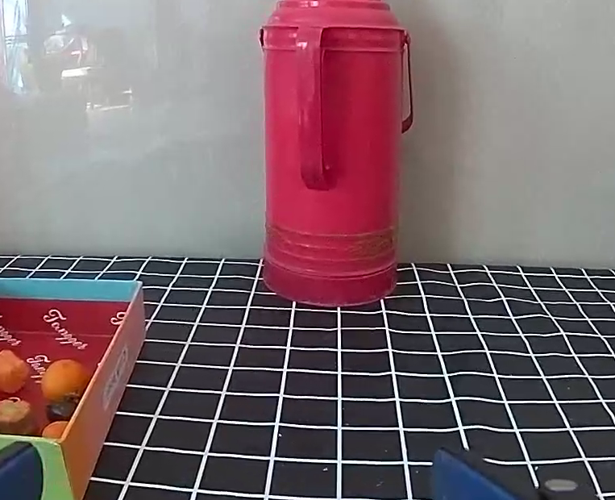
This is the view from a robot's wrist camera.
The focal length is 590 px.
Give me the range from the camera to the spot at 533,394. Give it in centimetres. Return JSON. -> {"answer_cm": 46.7}
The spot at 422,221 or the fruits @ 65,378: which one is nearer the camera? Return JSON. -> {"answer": "fruits @ 65,378"}
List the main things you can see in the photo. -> Thermos flask, box, fruits, checked tablecloth, wall
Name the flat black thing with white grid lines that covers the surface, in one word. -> Tablecloth
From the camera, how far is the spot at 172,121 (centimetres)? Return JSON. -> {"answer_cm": 70.6}
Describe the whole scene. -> A tall red thermos flask with handles stands against a pale, shiny wall on a black cloth with a white grid. At the left is an open, colourful box with a red inside, holding several small orange and brownish fruits. Dark blue parts, probably of the gripper, show at the bottom corners.
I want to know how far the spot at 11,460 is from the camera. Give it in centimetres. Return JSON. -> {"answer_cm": 10.4}
